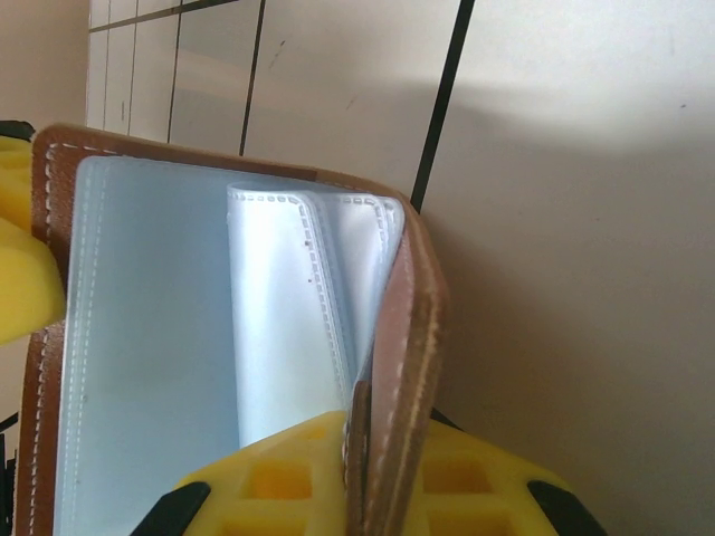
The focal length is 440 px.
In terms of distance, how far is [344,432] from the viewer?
0.079 m

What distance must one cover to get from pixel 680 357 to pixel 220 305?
85mm

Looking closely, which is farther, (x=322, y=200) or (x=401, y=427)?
(x=322, y=200)

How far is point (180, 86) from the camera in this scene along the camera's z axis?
235 mm

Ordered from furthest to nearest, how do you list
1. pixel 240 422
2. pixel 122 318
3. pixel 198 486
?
1. pixel 240 422
2. pixel 122 318
3. pixel 198 486

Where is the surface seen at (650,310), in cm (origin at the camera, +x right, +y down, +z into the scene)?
(4.6, 0.6, 6.8)

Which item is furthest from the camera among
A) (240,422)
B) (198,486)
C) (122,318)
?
(240,422)

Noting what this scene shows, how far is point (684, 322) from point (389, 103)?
80 mm

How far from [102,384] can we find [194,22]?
19.6cm

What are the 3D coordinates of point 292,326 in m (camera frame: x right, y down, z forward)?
(-0.014, 0.011, 0.094)

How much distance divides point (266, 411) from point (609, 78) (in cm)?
9.5

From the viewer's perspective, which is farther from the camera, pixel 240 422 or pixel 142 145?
pixel 240 422

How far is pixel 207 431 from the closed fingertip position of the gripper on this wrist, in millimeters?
40

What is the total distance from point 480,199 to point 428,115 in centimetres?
2.5

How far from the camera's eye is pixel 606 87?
2.85 inches

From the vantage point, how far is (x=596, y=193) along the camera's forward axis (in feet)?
0.243

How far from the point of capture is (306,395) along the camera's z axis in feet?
0.320

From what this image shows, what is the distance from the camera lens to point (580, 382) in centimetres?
7.7

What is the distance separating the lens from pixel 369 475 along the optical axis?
66 millimetres

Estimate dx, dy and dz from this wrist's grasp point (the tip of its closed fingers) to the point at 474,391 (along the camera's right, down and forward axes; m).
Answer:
(0.023, -0.009, 0.001)

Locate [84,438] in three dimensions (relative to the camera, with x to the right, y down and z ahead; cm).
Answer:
(-5.5, 3.4, 8.9)

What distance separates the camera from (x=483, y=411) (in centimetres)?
9.2

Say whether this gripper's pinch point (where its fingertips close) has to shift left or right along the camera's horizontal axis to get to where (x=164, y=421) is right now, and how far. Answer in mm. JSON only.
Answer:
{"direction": "left", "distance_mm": 45}

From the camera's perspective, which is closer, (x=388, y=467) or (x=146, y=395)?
(x=388, y=467)

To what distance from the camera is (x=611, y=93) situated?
0.235 feet

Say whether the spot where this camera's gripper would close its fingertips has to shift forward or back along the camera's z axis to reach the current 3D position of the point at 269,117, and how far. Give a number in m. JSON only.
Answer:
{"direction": "forward", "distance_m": 0.066}
